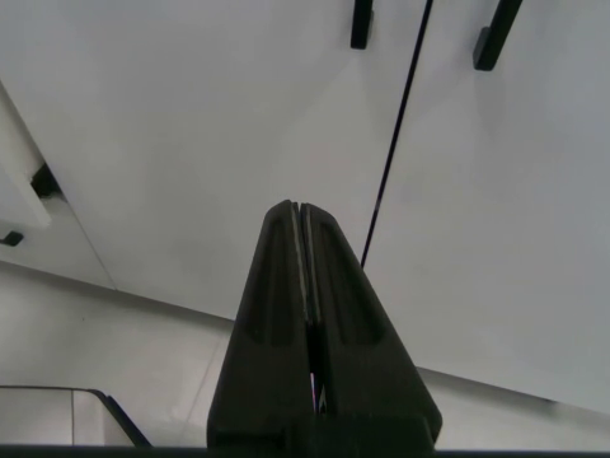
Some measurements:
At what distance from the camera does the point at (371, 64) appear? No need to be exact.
32 cm

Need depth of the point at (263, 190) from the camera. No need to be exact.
45 cm

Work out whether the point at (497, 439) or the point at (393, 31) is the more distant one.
the point at (497, 439)

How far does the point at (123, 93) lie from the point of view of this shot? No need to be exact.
38 cm

